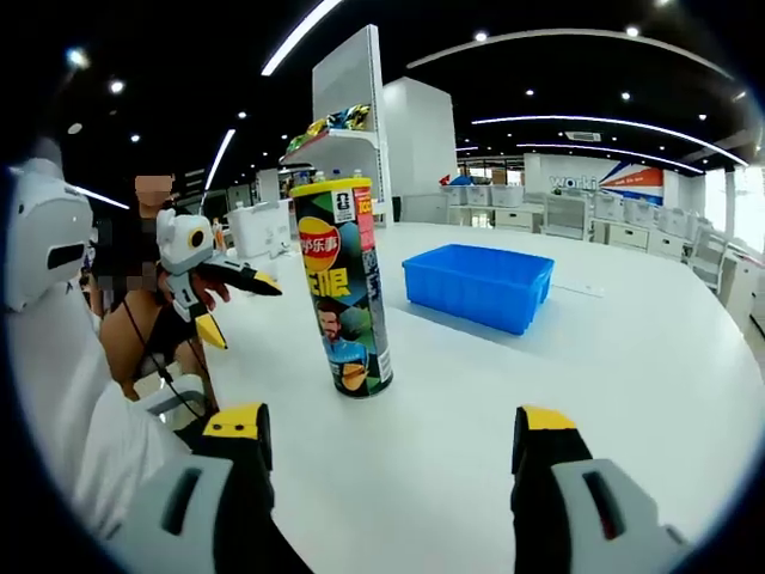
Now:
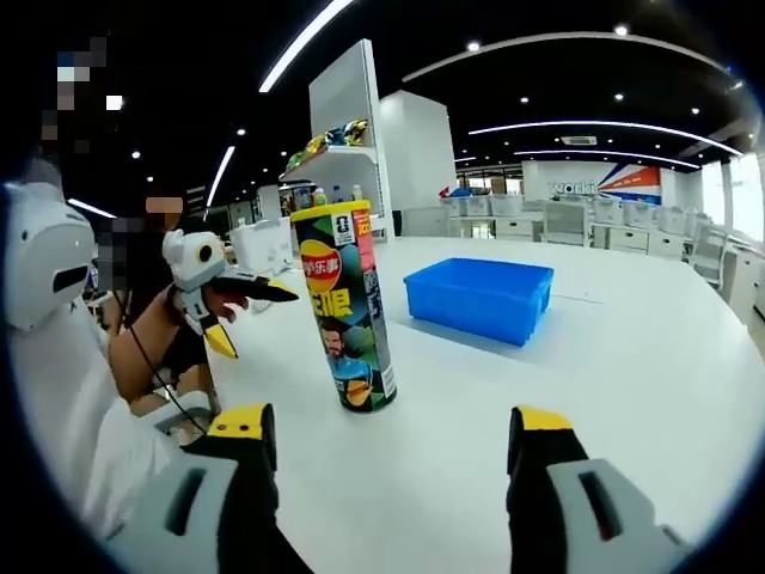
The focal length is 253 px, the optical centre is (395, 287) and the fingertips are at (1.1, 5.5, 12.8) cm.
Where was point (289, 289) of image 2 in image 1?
[275, 284]
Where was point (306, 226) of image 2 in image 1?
[305, 203]
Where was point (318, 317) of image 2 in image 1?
[315, 297]
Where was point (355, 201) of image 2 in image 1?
[356, 178]
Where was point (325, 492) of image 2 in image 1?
[319, 480]
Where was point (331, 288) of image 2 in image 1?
[329, 267]
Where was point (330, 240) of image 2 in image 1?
[329, 218]
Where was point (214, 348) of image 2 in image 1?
[204, 337]
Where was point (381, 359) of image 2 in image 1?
[378, 342]
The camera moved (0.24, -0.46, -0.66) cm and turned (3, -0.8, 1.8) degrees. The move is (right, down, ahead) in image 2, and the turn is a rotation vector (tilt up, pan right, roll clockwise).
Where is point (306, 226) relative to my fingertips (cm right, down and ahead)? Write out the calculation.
Same point in image 1: (305, 203)
Lens distortion: small
Corrected for the turn = (305, 203) rotated by (-3, 0.8, -1.8) degrees = (308, 221)
Shift in y = 221 − 226 = -5 px, too small to triangulate
Estimated depth ≈ 18.3 cm
Right of the camera ≈ -6.8 cm
Down from the camera ≈ -4.7 cm
Offset = (right, down, depth) − fingertips = (-6.8, -4.7, 18.3) − (1.1, 5.5, 12.8) = (-7.9, -10.2, 5.5) cm
Between the fingers? no
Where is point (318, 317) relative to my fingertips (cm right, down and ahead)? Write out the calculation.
Same point in image 1: (315, 297)
Lens distortion: small
Corrected for the turn = (315, 297) rotated by (-3, 0.8, -1.8) degrees = (319, 313)
Shift in y = 313 − 317 = -4 px, too small to triangulate
Estimated depth ≈ 21.4 cm
Right of the camera ≈ -6.7 cm
Down from the camera ≈ 2.6 cm
Offset = (right, down, depth) − fingertips = (-6.7, 2.6, 21.4) − (1.1, 5.5, 12.8) = (-7.8, -2.9, 8.6) cm
Between the fingers? no
